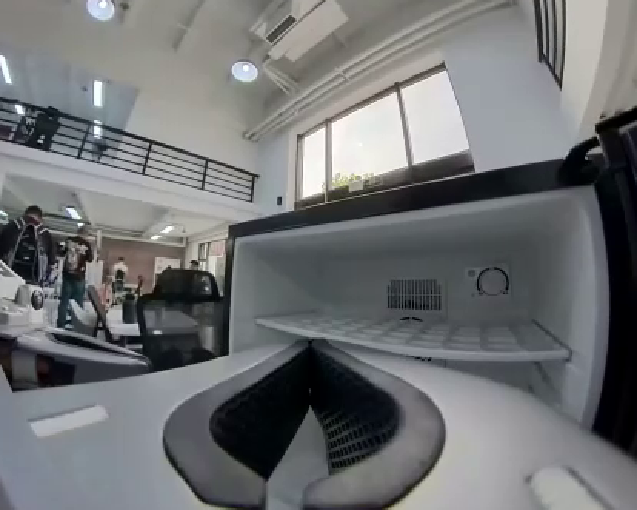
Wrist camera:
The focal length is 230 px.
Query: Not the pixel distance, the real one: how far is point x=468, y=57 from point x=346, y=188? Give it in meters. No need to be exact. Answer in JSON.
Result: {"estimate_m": 2.9}
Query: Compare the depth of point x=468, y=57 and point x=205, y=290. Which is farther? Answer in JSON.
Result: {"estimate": "point x=468, y=57"}
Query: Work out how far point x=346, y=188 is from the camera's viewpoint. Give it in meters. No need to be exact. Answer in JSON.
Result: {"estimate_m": 4.1}
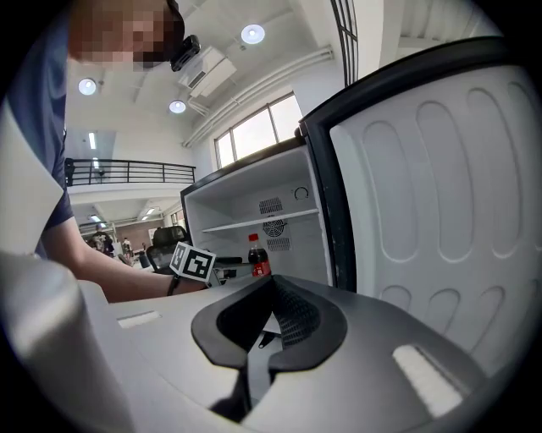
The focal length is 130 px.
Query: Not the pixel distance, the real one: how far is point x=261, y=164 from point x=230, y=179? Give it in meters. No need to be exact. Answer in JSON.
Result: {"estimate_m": 0.1}
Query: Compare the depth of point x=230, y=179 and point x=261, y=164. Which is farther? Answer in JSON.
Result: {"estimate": "point x=230, y=179"}
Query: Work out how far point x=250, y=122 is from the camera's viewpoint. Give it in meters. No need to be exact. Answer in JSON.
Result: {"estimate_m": 3.8}
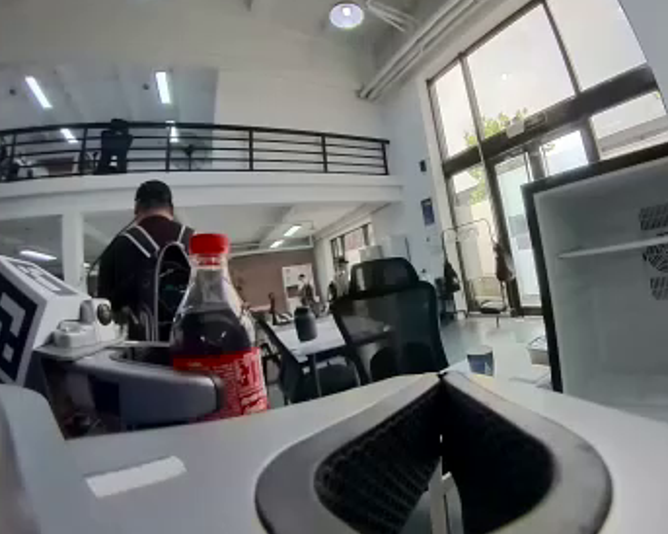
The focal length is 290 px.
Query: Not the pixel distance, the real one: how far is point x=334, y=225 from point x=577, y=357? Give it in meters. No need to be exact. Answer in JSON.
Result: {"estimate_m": 6.5}
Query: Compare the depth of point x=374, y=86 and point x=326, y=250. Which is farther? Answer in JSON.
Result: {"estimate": "point x=326, y=250"}
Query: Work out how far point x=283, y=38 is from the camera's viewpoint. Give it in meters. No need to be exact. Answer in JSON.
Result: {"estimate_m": 4.6}
